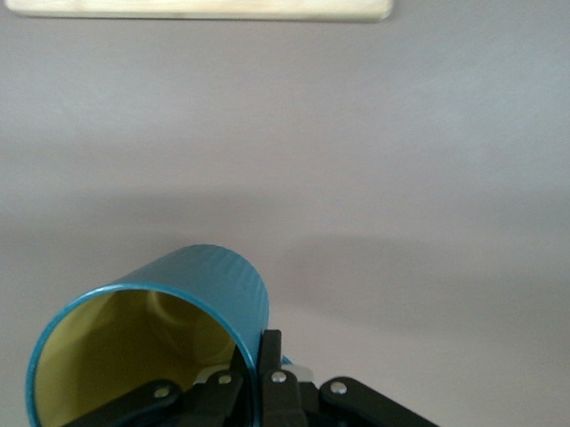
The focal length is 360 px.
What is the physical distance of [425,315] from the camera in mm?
329

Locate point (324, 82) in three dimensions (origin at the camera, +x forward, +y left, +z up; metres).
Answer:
(0.305, -0.033, 0.111)

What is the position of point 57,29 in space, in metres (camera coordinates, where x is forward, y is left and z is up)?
(0.312, 0.199, 0.161)

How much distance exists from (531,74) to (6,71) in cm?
44.9

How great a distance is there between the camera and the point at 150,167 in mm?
325

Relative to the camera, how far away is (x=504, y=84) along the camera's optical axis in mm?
291

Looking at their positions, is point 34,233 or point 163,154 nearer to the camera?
point 163,154

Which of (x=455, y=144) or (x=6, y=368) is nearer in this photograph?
(x=455, y=144)

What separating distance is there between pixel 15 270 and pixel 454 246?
41.8 centimetres

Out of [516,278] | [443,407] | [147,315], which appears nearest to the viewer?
[147,315]

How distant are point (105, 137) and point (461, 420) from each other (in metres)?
0.43

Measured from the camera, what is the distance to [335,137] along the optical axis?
31.2 cm

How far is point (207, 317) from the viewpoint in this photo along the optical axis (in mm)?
207

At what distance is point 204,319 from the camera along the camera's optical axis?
20.7 cm

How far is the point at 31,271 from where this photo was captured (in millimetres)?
350

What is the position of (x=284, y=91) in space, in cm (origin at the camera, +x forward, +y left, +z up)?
(31.0, 0.1, 10.5)

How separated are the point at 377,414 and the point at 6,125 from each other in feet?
1.28

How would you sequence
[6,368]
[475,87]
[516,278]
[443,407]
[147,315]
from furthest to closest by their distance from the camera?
[6,368] → [443,407] → [516,278] → [475,87] → [147,315]

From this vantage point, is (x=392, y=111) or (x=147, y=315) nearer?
(x=147, y=315)

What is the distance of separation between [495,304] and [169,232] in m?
0.30

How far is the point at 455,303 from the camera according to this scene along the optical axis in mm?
324

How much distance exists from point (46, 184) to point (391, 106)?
0.32 metres

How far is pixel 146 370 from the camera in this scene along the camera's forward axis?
0.600 ft
